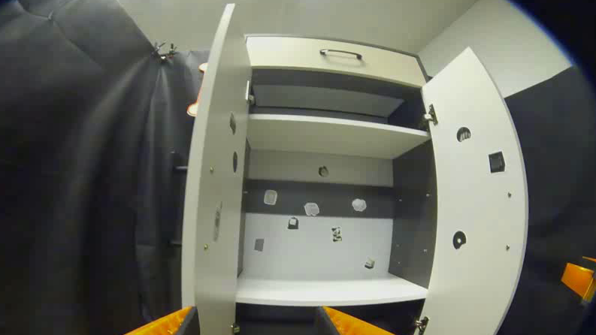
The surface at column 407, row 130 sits 592 millimeters from the camera.
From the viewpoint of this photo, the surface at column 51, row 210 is 309 millimeters away.
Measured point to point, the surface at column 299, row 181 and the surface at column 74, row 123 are 715 millimeters apart.
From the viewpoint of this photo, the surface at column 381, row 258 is 760 millimeters away.
